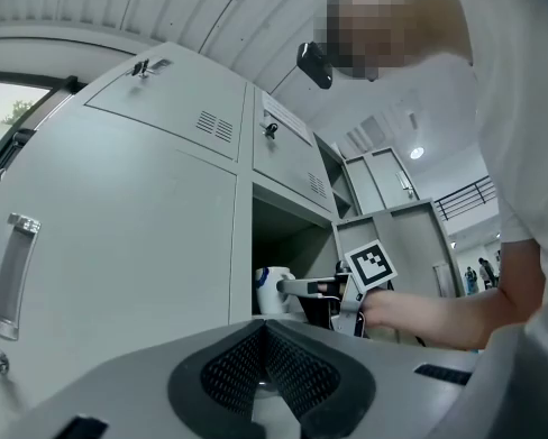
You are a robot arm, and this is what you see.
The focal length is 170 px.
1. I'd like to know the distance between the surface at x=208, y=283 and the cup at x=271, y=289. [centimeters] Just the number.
17.9
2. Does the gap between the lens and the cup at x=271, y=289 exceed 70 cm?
nope
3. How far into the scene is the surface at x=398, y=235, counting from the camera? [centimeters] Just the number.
34.3
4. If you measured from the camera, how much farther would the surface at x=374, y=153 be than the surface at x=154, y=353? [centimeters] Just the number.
73.3
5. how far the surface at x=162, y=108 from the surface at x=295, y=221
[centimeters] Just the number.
38.0
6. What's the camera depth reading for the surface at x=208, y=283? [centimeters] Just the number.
16.7
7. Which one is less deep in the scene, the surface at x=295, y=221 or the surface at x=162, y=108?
surface at x=162, y=108
